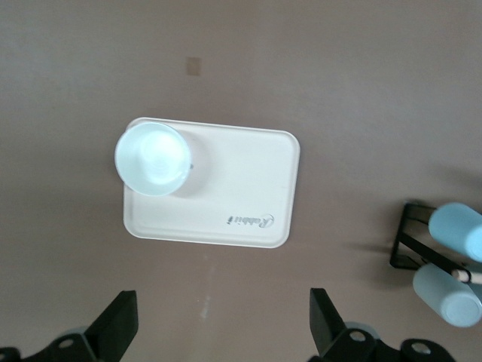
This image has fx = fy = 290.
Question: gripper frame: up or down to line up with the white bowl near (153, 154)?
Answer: up

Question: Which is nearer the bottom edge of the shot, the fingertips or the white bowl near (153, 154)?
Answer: the fingertips

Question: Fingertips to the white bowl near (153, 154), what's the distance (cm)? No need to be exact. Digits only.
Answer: 39

